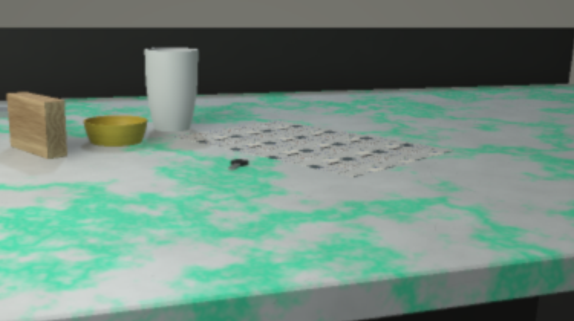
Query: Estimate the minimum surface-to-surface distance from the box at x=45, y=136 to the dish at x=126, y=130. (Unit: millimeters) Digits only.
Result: 53
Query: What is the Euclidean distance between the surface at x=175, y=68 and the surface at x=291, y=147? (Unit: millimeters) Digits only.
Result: 198
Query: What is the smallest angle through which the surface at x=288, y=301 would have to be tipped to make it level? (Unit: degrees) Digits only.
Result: 90
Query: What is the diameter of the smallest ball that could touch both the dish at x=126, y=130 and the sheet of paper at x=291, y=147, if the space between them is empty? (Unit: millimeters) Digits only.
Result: 43
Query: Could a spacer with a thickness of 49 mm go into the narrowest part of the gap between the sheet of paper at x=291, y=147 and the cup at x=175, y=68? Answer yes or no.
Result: no
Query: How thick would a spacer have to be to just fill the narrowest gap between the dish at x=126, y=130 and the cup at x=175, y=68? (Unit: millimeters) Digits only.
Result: 46
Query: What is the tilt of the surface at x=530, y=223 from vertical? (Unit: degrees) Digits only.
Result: 90
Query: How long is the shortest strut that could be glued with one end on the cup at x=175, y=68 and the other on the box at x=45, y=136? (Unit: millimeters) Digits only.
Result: 172
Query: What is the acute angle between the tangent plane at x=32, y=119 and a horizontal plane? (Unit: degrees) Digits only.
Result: 90
